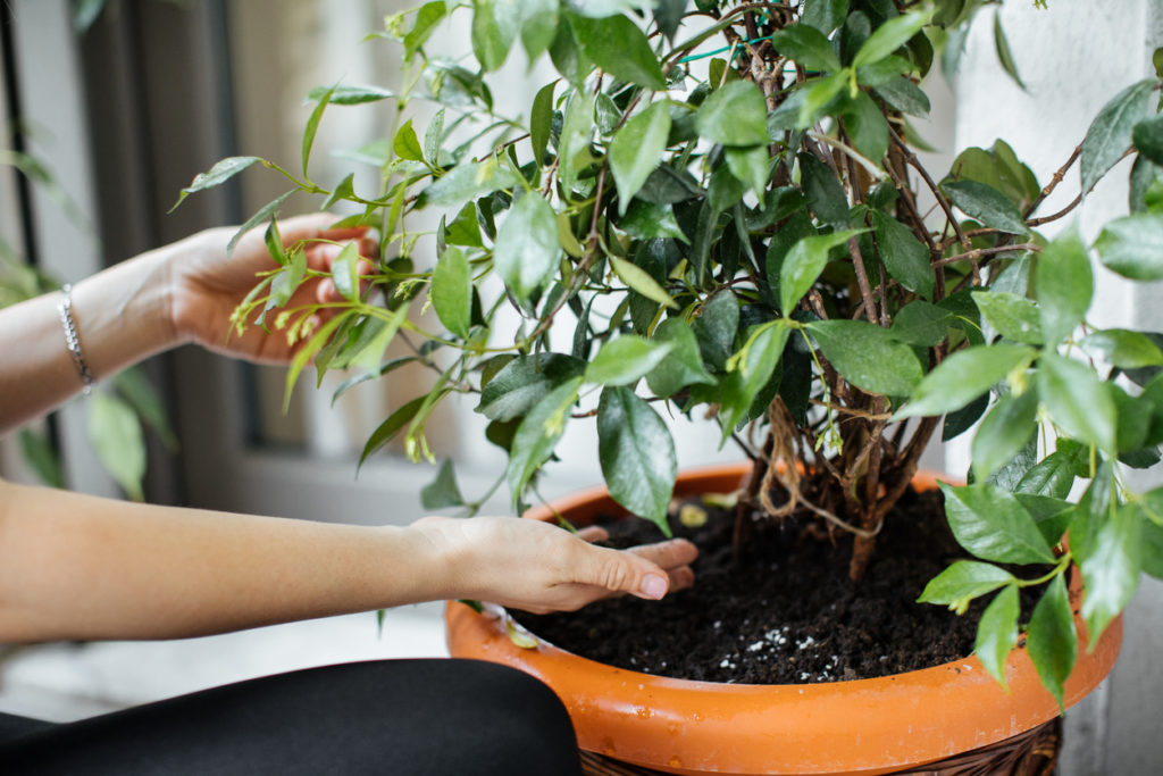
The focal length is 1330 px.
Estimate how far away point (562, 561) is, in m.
0.930
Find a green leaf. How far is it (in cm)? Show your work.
Location: (1111, 570)
Opposite edges: (1092, 649), (1127, 508)
Size in pixels = √((1127 - 1092)² + (649 - 508)²) = 145 px
Real size ≈ 7.3 cm
Depth = focal length · real size / size in pixels = 1330 · 7.3 / 145 = 67.0 cm
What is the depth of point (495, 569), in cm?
93.4
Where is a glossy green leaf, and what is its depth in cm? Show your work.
Location: (636, 455)
Opposite edges: (615, 388), (666, 534)
Size in pixels = √((666 - 615)² + (534 - 388)²) = 155 px
Real size ≈ 9.2 cm
Depth = focal length · real size / size in pixels = 1330 · 9.2 / 155 = 78.9 cm
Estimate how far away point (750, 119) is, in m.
0.737
